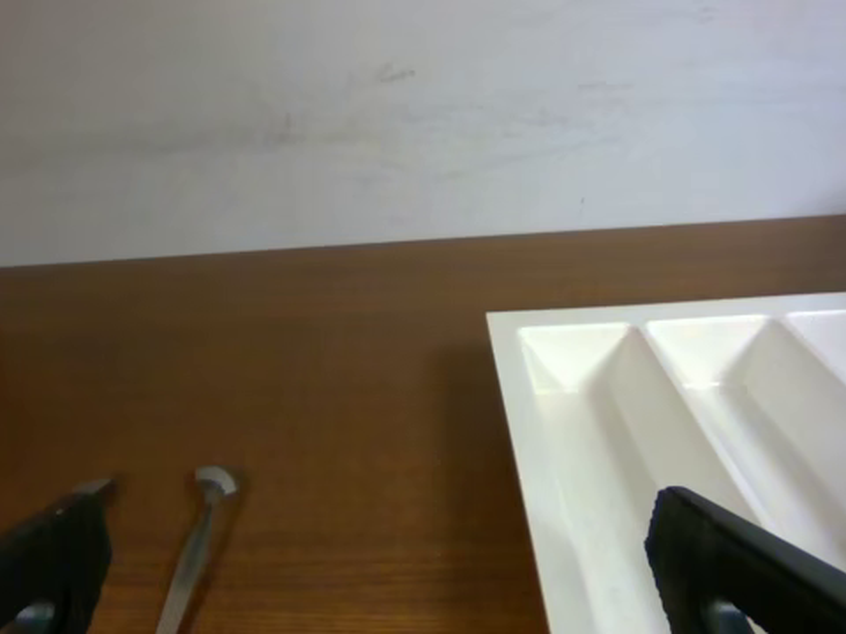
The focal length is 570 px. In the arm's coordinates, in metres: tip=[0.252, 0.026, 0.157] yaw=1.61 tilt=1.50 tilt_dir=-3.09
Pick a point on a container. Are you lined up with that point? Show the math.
Container: at (575, 460)
Going straight down, the gripper lands: below the picture
Gap right in the picture ≈ 0.097 m
Gap up in the picture ≈ 0.180 m
Picture right, in the arm's axes = (cos(yaw), sin(yaw)) = (cos(1.61), sin(1.61)) = (-0.039, 0.999)
Picture up, in the arm's axes = (-sin(yaw), cos(yaw)) = (-0.999, -0.039)
Move = gap right × picture right + gap up × picture up = 0.097 × (-0.039, 0.999) + 0.180 × (-0.999, -0.039) = (-0.184, 0.090) m
Target = tip + move = (0.252, 0.026) + (-0.184, 0.090) = (0.068, 0.116) m
Distance to move = √((-0.184)² + 0.090²) = 0.205 m
Lined up (within 0.02 m)? 0.205 ≥ 0.02, so no
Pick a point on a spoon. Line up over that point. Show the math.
Spoon: at (198, 539)
Going straight down, the gripper lands: below the picture
Gap right in the picture ≈ -0.113 m
Gap up in the picture ≈ 0.137 m
Picture right, in the arm's axes = (cos(yaw), sin(yaw)) = (cos(1.61), sin(1.61)) = (-0.039, 0.999)
Picture up, in the arm's axes = (-sin(yaw), cos(yaw)) = (-0.999, -0.039)
Move = gap right × picture right + gap up × picture up = -0.113 × (-0.039, 0.999) + 0.137 × (-0.999, -0.039) = (-0.132, -0.118) m
Target = tip + move = (0.252, 0.026) + (-0.132, -0.118) = (0.120, -0.092) m
Distance to move = √((-0.132)² + (-0.118)²) = 0.177 m
Already lined up (within 0.02 m)? 0.177 ≥ 0.02, so no
